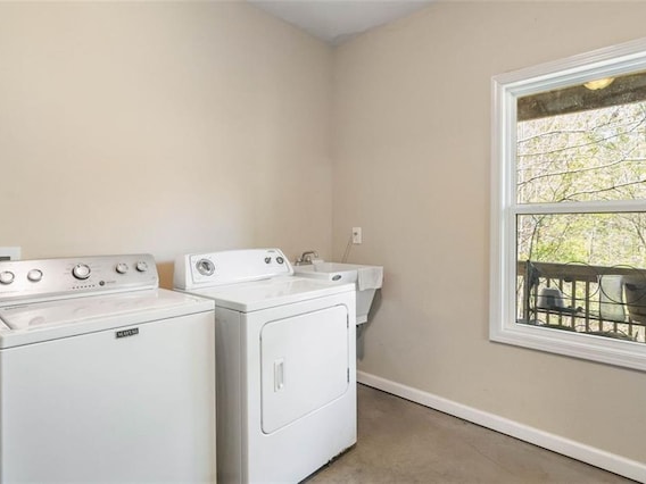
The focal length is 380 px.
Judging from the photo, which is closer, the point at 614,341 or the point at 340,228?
the point at 614,341

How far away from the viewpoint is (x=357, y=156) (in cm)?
278

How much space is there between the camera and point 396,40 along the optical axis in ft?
8.25

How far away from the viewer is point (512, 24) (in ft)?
6.58

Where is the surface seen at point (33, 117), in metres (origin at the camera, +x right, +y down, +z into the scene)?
(-1.25, -0.54, 1.68)

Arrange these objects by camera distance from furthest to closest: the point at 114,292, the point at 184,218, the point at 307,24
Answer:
the point at 307,24, the point at 184,218, the point at 114,292

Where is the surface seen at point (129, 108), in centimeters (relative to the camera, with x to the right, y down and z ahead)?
(-98, -68, 195)

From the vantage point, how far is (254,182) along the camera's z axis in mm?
2487

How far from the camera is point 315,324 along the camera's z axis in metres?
1.73

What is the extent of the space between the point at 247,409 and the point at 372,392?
1.38 m

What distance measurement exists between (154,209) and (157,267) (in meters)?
0.31

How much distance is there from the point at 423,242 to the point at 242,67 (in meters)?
1.60

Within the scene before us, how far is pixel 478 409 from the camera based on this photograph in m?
2.19

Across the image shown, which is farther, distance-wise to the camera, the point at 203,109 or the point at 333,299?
the point at 203,109

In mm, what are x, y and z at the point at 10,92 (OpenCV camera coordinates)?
(-1304, -626, 1628)

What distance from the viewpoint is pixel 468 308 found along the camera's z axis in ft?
7.30

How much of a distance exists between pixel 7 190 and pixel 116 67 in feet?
2.51

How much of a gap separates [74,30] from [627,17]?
2527mm

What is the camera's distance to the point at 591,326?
187cm

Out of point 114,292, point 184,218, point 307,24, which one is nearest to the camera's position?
point 114,292

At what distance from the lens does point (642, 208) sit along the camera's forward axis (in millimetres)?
1691

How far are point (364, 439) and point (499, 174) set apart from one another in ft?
5.40

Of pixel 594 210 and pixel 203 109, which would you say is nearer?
pixel 594 210
